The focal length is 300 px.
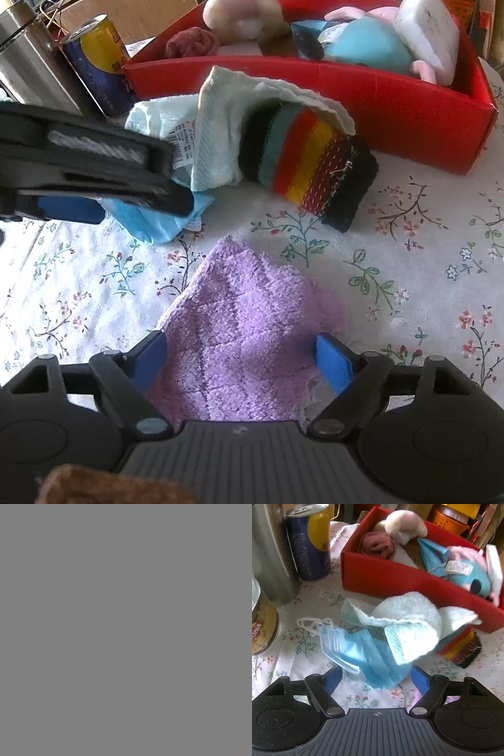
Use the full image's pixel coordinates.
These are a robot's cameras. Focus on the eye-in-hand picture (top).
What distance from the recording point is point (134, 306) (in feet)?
0.62

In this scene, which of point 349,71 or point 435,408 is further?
point 349,71

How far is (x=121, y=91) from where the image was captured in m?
0.25

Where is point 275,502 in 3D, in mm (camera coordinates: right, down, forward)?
(4, 39, 35)

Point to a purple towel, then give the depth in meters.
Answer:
[241, 334], 0.140 meters

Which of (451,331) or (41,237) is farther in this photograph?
(41,237)

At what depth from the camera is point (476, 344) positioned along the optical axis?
0.14 metres

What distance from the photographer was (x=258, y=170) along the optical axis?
7.45 inches

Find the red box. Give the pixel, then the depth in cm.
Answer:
(378, 96), 15.6 cm

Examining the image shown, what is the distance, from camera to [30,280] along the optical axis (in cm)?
21.7

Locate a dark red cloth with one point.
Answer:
[193,42]

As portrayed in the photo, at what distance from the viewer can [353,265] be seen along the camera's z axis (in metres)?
0.17

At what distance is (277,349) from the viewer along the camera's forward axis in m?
0.13

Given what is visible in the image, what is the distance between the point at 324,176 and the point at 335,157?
13 millimetres

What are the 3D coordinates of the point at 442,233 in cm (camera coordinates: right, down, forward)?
(12.5, -1.3, 16.8)

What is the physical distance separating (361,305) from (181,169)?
13.6 cm

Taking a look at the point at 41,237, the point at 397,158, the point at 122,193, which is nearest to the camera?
the point at 122,193

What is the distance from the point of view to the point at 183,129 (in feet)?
0.49

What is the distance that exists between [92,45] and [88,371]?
0.27 meters

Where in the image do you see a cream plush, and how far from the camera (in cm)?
(241, 12), 22.2 cm

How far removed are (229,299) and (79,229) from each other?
0.533 feet
